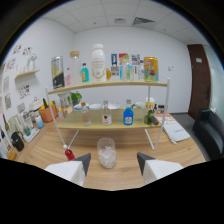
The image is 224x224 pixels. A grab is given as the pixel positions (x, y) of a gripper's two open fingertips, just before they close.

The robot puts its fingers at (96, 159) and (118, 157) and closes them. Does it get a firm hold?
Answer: No

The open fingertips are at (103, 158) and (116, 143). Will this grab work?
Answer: No

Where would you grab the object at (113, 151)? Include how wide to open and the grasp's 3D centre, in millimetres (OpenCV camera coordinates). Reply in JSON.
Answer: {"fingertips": [[94, 150], [117, 147]], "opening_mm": 85, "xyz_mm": [-20, 134, 298]}

